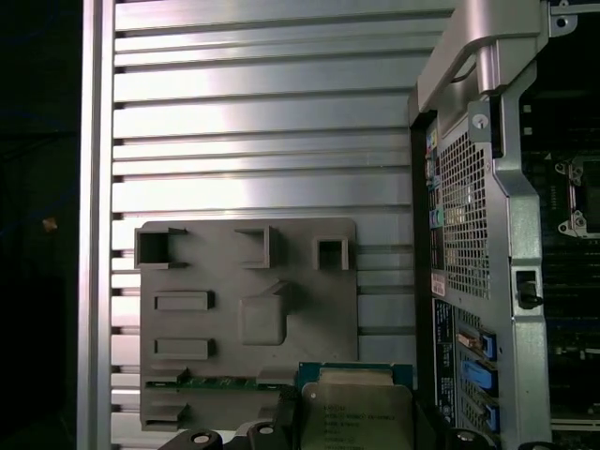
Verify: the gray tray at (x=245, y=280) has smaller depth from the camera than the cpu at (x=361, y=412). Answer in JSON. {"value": false}
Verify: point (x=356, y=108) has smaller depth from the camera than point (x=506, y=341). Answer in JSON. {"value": false}
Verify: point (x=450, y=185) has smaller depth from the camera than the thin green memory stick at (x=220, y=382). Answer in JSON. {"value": true}
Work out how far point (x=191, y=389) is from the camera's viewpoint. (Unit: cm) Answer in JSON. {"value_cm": 35.8}
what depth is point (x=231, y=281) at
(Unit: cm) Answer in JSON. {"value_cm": 36.8}
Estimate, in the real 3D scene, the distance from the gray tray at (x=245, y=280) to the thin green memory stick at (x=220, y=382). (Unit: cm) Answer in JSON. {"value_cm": 9.8}
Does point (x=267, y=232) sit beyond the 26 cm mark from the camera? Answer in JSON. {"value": true}
